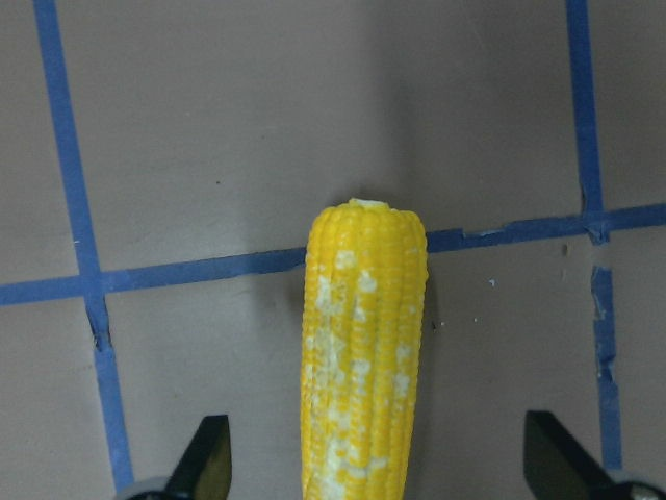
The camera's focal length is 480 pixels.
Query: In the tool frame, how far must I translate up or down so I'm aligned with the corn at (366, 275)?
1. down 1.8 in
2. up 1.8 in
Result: 2
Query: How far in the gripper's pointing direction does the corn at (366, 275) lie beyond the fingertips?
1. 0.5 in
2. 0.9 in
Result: 2
